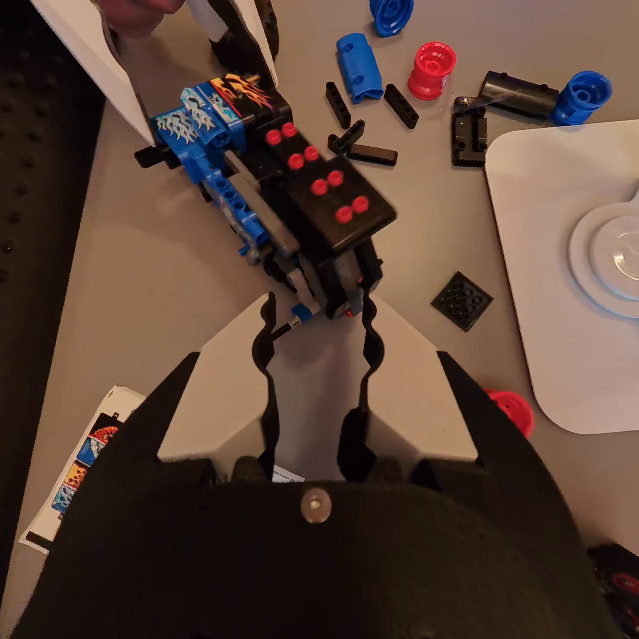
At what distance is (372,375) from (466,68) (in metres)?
0.290

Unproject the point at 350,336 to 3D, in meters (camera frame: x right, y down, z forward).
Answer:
(0.022, 0.012, 0.190)

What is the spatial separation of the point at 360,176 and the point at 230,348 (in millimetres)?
90

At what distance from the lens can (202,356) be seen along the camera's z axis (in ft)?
0.291

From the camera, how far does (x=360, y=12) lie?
236 mm

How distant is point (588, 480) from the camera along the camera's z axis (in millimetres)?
173

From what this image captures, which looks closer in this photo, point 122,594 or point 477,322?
point 122,594

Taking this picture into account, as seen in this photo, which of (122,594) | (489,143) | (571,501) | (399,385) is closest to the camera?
(122,594)

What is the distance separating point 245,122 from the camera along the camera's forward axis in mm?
142

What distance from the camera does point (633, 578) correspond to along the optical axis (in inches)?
5.62

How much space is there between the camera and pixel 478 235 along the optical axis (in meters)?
0.202

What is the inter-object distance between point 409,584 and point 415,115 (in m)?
0.270

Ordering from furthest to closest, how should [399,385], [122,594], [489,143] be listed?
1. [489,143]
2. [399,385]
3. [122,594]

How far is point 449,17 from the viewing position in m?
0.234

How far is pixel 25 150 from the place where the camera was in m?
0.192

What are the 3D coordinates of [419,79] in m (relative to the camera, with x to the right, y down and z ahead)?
(0.079, -0.188, 0.210)

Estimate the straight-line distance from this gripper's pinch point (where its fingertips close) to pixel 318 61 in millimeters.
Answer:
218

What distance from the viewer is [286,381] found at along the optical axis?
18.6 cm

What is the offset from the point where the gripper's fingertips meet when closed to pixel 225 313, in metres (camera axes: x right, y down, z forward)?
(-0.069, 0.010, 0.041)

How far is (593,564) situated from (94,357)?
0.339m

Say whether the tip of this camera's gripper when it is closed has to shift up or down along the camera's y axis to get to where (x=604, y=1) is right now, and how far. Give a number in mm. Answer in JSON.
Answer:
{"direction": "up", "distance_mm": 263}

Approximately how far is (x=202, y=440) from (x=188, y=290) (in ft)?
0.517

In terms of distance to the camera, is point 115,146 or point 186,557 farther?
point 115,146

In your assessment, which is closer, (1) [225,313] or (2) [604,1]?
(1) [225,313]

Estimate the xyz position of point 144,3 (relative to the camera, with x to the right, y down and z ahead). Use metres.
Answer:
(-0.114, -0.206, 0.175)

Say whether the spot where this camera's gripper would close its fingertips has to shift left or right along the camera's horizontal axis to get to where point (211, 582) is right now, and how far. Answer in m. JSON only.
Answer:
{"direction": "left", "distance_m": 0.017}

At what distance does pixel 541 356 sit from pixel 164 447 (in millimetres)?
223
